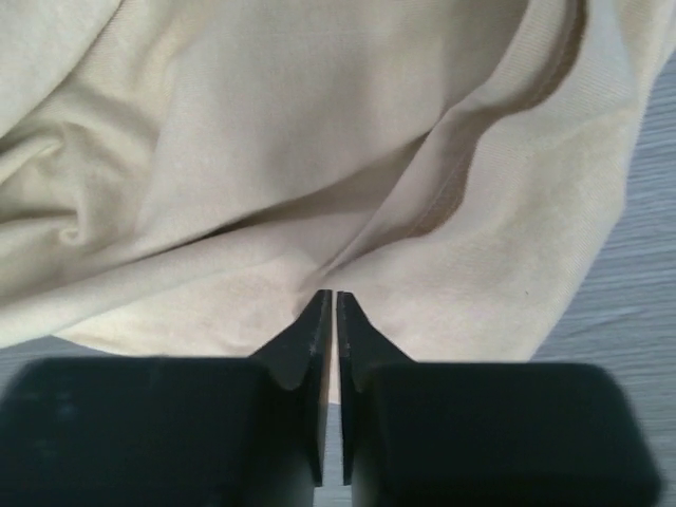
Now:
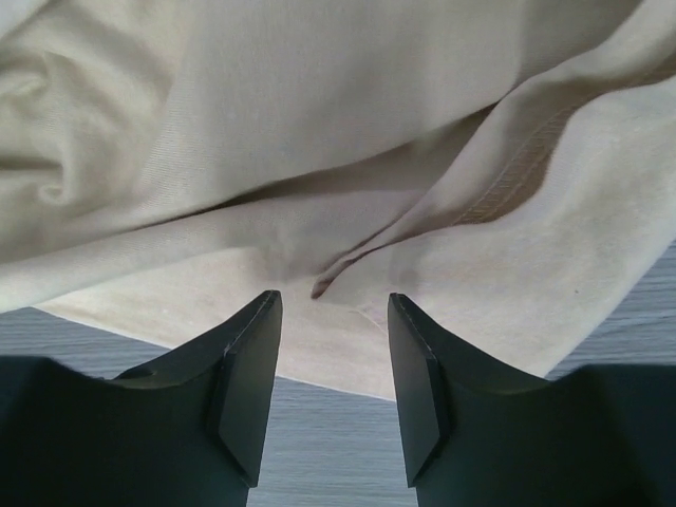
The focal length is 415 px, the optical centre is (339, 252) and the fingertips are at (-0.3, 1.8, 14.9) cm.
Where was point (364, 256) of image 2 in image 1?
[331, 273]
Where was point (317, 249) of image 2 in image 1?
[290, 269]
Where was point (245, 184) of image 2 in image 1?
[224, 216]
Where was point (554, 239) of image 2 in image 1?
[500, 246]
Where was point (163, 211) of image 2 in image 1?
[157, 244]
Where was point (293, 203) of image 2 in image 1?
[266, 229]
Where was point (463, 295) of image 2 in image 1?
[428, 303]
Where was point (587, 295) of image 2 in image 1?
[537, 295]
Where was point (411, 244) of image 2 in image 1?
[369, 258]
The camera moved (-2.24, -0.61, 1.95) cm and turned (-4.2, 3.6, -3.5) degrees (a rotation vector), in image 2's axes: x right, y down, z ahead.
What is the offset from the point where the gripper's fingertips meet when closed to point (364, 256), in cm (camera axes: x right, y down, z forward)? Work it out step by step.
In image 1: (331, 273)
Lens distortion: small
Without the rotation = (331, 273) rotated by (4.2, -3.6, 3.5) degrees = (305, 241)
Disparity in x = 305 - 364 = -59 px
Pixels from centre = 305 - 339 = -34 px
Depth = (focal length * move right - pixels from centre * move ahead) / disparity = (415 * (-2.24) - (-34) * 1.95) / (-59) = (-929.6 - (-66.3)) / (-59) = -863.3 / (-59) = 14.6 cm
Right of the camera = (x - centre x) * depth / focal length = (364 - 339) * 14.6 / 415 = 0.9 cm
Down from the camera = (y - centre y) * depth / focal length = (256 - 252) * 14.6 / 415 = 0.1 cm
Offset = (right, down, depth) - fingertips = (0.9, 0.1, 14.6) - (-0.3, 1.8, 14.9) = (1.2, -1.7, -0.3) cm
Between the fingers? maybe
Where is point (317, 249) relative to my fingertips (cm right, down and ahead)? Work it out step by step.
In image 1: (290, 269)
Lens distortion: small
Without the rotation = (290, 269) rotated by (4.2, -3.6, 3.5) degrees = (263, 235)
Disparity in x = 263 - 317 = -54 px
Pixels from centre = 263 - 339 = -76 px
Depth = (focal length * move right - pixels from centre * move ahead) / disparity = (415 * (-2.24) - (-76) * 1.95) / (-54) = (-929.6 - (-148.2)) / (-54) = -781.4 / (-54) = 14.5 cm
Right of the camera = (x - centre x) * depth / focal length = (317 - 339) * 14.5 / 415 = -0.8 cm
Down from the camera = (y - centre y) * depth / focal length = (249 - 252) * 14.5 / 415 = -0.1 cm
Offset = (right, down, depth) - fingertips = (-0.8, -0.1, 14.5) - (-0.3, 1.8, 14.9) = (-0.5, -1.9, -0.4) cm
Between the fingers? maybe
